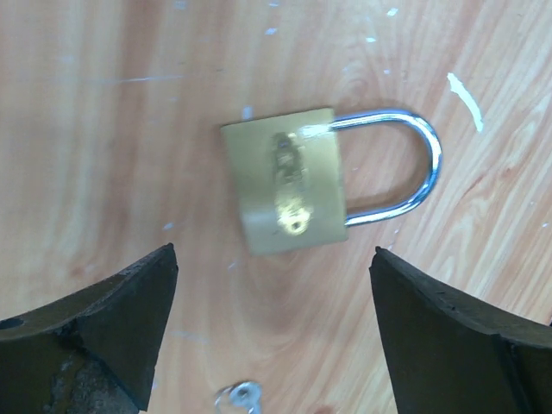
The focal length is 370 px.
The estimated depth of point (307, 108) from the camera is 18 centimeters.
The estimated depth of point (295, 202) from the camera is 18 centimeters.
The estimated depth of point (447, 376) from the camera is 8 centimeters.
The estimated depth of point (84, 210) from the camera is 19 centimeters.
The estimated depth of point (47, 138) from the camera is 18 centimeters.
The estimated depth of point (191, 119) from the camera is 18 centimeters.
